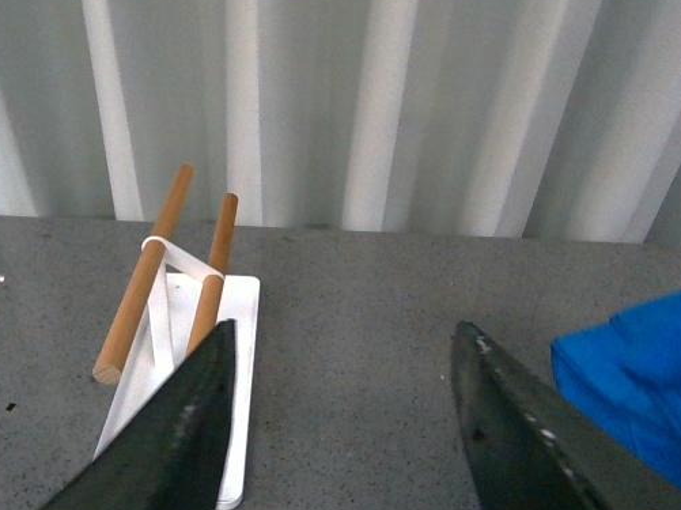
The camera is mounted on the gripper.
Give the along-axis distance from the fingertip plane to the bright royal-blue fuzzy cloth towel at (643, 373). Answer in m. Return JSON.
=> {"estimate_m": 0.18}
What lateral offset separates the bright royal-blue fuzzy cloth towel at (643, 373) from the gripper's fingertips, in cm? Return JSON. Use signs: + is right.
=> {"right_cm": 22}
